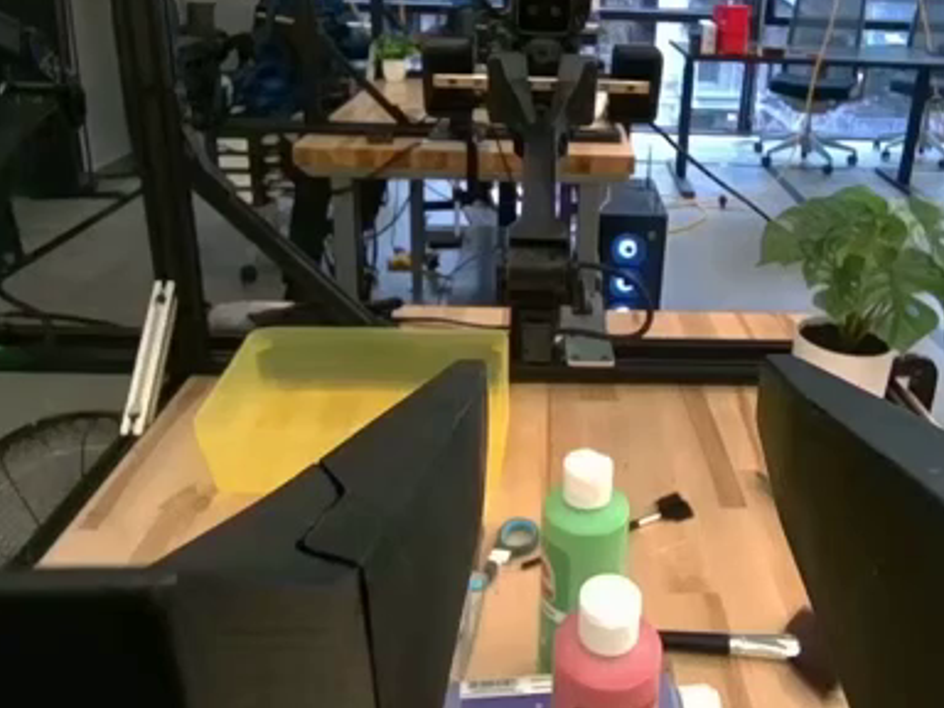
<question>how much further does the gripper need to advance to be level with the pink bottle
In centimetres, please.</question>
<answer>~17 centimetres</answer>
